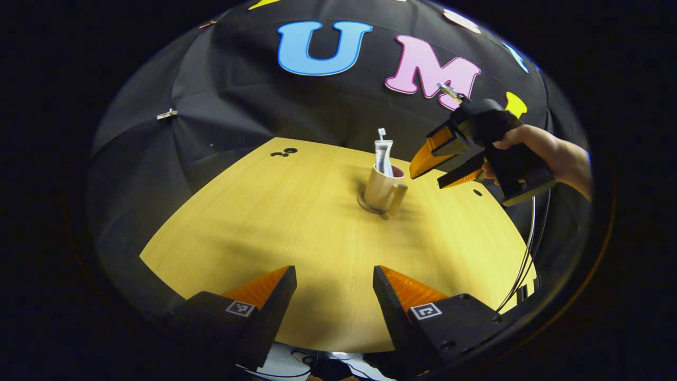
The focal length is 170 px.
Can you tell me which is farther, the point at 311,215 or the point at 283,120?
the point at 283,120

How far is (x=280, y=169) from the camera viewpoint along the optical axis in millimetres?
478

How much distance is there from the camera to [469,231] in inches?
13.42

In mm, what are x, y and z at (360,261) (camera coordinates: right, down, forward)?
(36, 131, 268)

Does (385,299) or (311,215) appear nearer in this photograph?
(385,299)

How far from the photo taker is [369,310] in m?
0.189

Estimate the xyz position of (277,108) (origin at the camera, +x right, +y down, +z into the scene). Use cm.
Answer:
(-24.4, -38.8, 56.0)

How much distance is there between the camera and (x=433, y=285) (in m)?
0.223

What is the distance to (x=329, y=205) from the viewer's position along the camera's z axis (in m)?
0.385

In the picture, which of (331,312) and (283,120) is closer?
(331,312)

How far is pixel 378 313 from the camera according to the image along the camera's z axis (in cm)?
18.5

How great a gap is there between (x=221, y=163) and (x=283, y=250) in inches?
23.22

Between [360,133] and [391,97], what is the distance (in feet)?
0.689

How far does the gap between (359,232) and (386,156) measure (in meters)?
0.187

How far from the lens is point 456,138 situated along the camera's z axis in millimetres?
164

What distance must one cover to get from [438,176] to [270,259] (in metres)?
0.697

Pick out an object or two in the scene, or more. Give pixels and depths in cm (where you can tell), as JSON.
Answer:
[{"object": "white toothbrush", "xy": [381, 132]}, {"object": "toothpaste tube", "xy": [384, 156], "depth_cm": 34.3}, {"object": "round coaster", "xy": [365, 205], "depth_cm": 39.8}, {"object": "beige cup", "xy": [382, 191], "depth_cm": 36.0}, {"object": "wooden desktop", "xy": [275, 222], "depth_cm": 31.0}]

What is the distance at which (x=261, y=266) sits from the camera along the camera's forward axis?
0.734 ft
